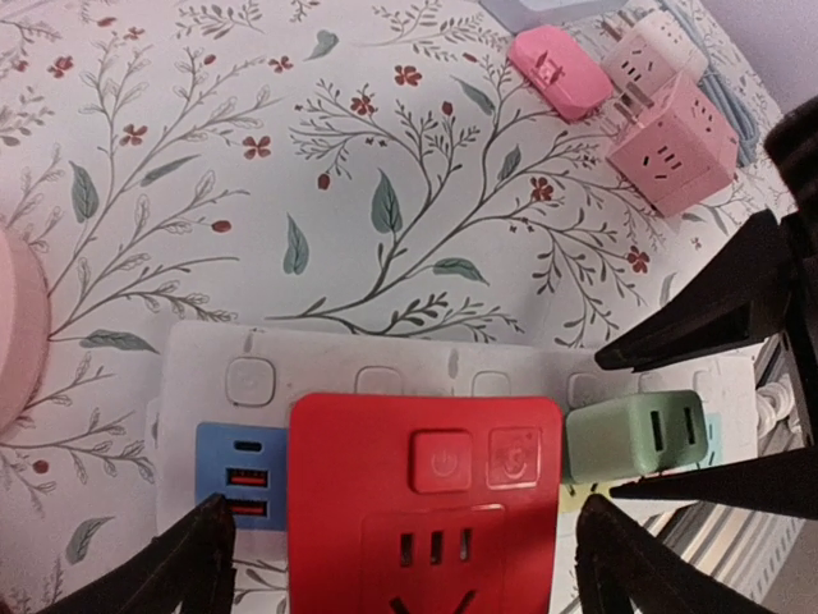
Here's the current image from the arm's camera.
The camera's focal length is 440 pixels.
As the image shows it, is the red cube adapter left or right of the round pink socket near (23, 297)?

right

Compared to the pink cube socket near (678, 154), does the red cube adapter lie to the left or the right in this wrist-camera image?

left

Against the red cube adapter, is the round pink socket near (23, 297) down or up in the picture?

up

